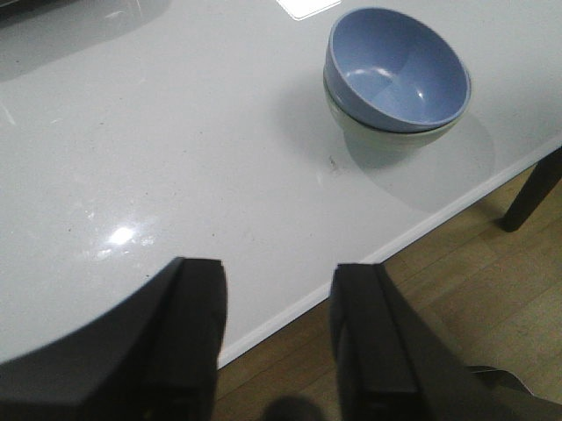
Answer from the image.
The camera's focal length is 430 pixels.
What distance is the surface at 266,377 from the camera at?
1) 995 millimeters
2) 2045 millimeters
1) 995 millimeters
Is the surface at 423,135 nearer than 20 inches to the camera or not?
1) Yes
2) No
1) Yes
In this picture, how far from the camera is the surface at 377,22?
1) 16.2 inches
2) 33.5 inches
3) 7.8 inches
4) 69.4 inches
1) 16.2 inches
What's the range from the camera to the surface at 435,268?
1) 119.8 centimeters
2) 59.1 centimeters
1) 119.8 centimeters
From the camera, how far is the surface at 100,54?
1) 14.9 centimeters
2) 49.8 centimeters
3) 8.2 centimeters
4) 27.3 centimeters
2) 49.8 centimeters
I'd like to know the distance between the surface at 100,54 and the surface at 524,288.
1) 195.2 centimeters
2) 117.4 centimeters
2) 117.4 centimeters
